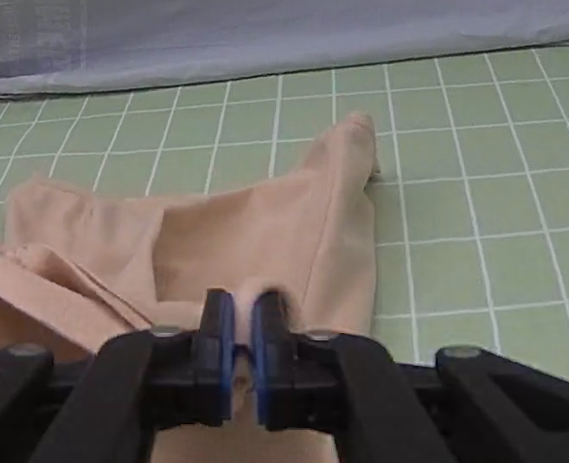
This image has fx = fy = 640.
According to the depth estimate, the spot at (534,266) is 12 inches from the camera.
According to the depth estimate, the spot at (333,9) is 18 inches from the camera.
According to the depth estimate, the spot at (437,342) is 11 inches from the camera.
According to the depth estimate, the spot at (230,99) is 18 inches from the camera.
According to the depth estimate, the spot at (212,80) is 18 inches from the camera.
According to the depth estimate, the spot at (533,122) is 15 inches from the camera.
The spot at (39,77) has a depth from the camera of 19 inches.
